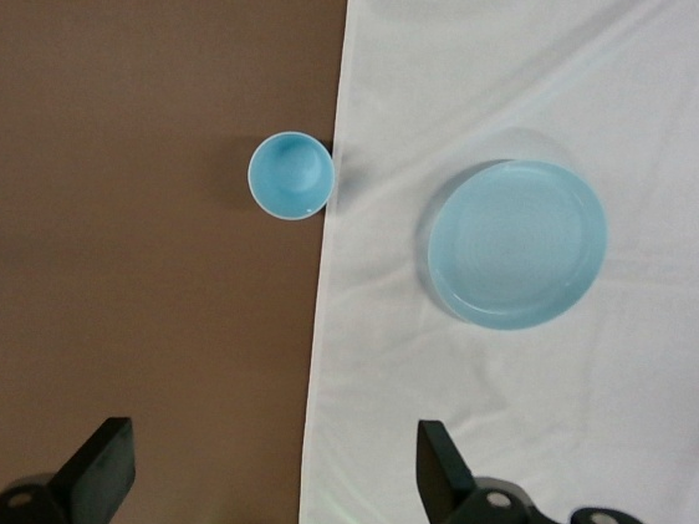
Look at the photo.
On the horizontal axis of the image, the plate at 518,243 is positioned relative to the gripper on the right.
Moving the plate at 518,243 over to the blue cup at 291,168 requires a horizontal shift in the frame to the left.
